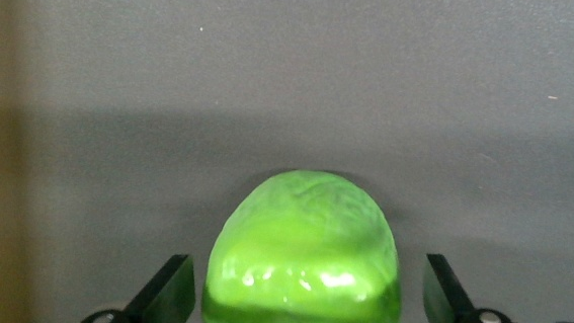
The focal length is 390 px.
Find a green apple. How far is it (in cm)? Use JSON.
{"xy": [302, 293], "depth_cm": 11.7}
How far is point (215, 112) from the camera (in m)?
0.17
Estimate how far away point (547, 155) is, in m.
0.17
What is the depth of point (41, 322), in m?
0.19
